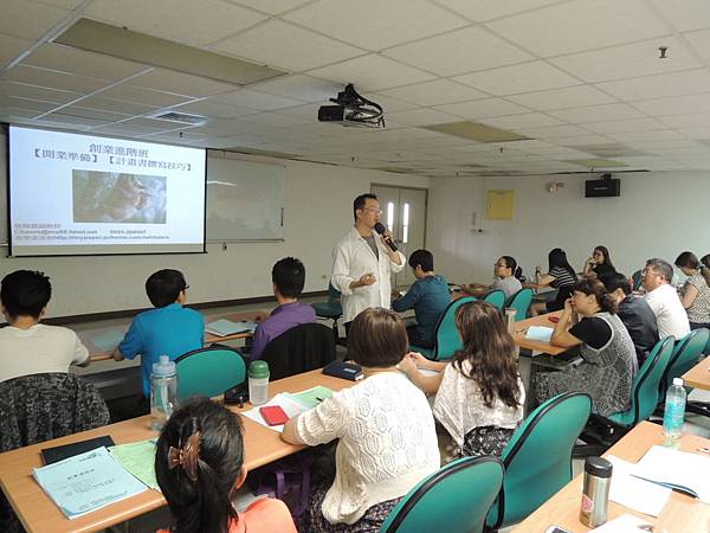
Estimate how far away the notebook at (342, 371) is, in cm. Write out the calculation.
Edges: (323, 367), (362, 375)
Real size ≈ 20.4 cm
Apparent size = √((362 - 323)² + (375 - 367)²) = 40 px
Focal length ≈ 480 px
Distance = focal length · real size / apparent size = 480 · 20.4 / 40 = 244.8 cm
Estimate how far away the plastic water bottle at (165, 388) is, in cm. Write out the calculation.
Edges: (161, 355), (161, 428)
Real size ≈ 28.2 cm
Apparent size = 428 - 355 = 73 px
Distance = focal length · real size / apparent size = 480 · 28.2 / 73 = 185.4 cm
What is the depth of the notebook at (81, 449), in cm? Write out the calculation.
Edges: (41, 458), (111, 438)
Real size ≈ 24.6 cm
Apparent size = √((111 - 41)² + (458 - 438)²) = 73 px
Distance = focal length · real size / apparent size = 480 · 24.6 / 73 = 161.8 cm
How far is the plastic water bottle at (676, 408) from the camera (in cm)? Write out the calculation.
Edges: (678, 377), (670, 446)
Real size ≈ 27.3 cm
Apparent size = √((678 - 670)² + (446 - 377)²) = 69 px
Distance = focal length · real size / apparent size = 480 · 27.3 / 69 = 189.9 cm
